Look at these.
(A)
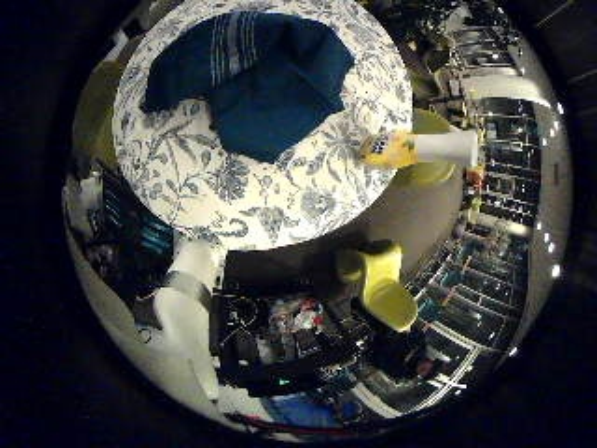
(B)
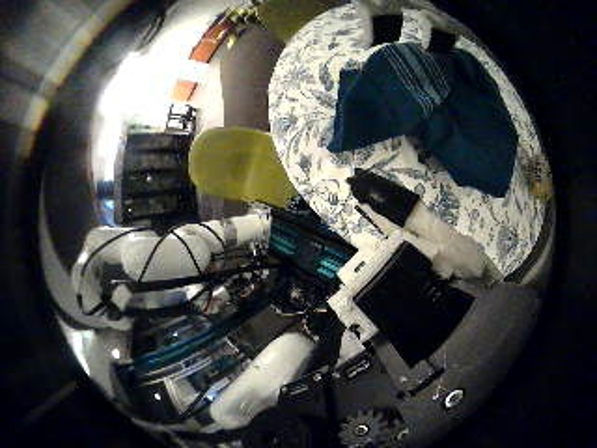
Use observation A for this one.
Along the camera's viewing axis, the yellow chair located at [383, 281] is 42.3 in out.
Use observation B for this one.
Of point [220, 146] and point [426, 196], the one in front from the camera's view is point [426, 196].
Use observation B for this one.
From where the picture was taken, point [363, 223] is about 10.5 in away.
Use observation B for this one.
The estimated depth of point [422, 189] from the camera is 7.6 in.
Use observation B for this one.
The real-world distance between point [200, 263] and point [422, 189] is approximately 18.4 in.
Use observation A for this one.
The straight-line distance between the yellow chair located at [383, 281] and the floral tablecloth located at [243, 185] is 56.0 in.
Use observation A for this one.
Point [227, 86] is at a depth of 6.2 in.
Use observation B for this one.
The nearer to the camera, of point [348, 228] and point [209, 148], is point [348, 228].
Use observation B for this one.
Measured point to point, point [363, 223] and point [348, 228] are 1.3 in apart.
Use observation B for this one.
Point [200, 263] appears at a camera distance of 10.7 in.
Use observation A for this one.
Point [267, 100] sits 7.0 in from the camera.
